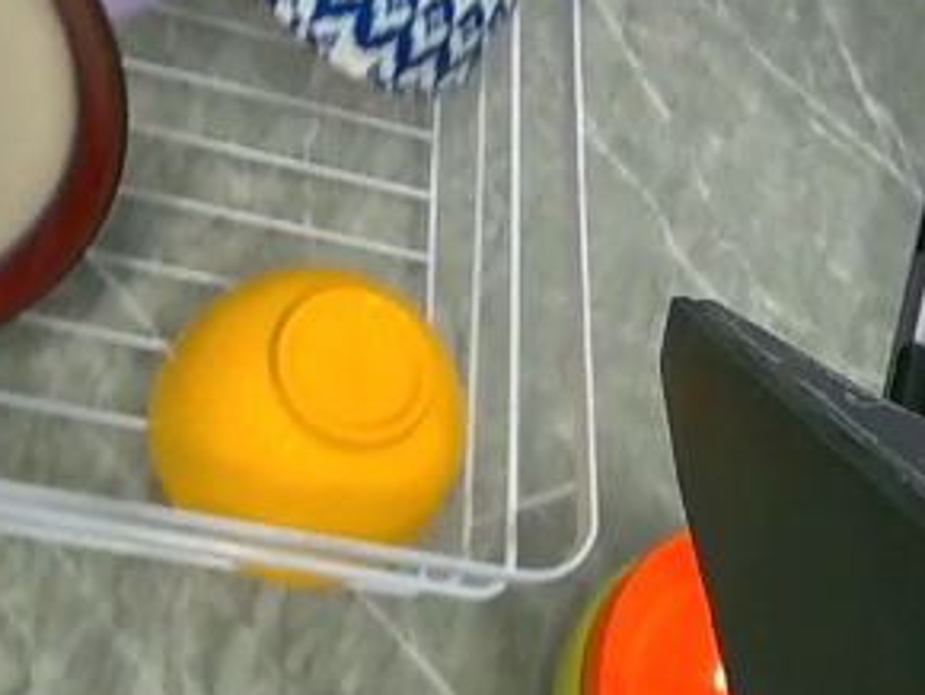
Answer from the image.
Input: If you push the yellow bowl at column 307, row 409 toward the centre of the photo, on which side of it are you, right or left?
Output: Left
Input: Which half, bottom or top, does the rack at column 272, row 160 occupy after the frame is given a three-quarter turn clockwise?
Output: Bottom
